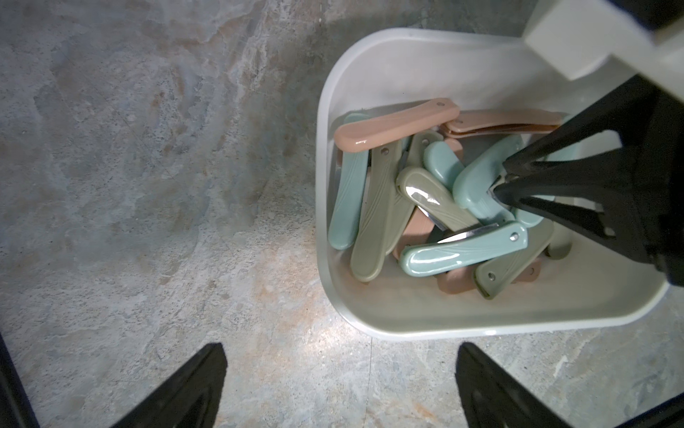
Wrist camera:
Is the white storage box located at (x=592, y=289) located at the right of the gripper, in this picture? yes
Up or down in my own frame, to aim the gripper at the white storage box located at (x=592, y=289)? down
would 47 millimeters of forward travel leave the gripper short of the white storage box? yes
